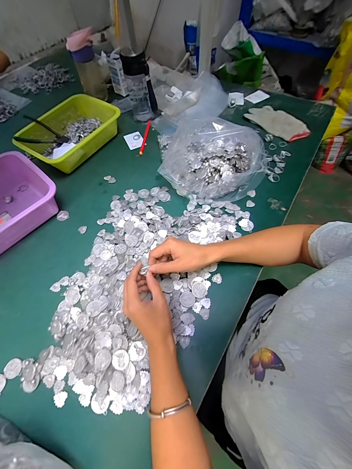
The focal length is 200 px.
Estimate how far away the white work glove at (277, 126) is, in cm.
63.3
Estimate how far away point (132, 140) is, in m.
0.638
